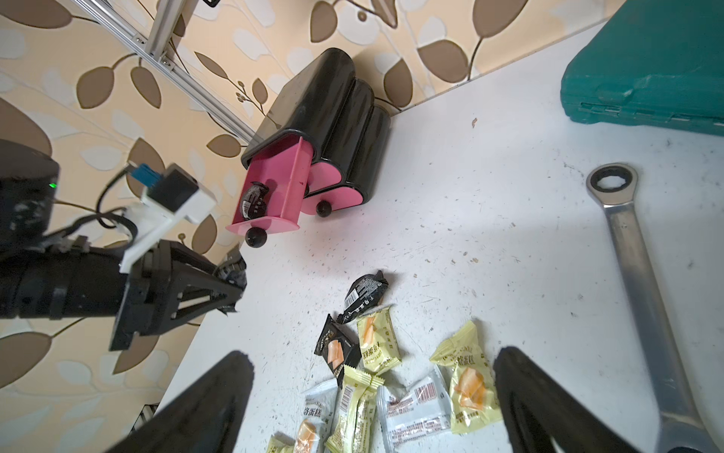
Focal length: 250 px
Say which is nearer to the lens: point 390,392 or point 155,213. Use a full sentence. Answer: Looking at point 390,392 and point 155,213, what sits nearer the lens is point 155,213.
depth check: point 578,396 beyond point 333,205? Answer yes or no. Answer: No
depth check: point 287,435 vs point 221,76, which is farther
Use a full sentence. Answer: From the camera's viewpoint, the farther of point 287,435 and point 221,76 is point 221,76.
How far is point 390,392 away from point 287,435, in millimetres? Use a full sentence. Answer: The distance of point 390,392 from point 287,435 is about 177 millimeters.
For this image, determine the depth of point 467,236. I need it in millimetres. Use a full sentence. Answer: The distance between the lens and point 467,236 is 311 millimeters.
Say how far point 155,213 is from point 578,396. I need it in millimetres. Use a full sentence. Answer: Taking depth into account, point 155,213 and point 578,396 are 366 millimeters apart.
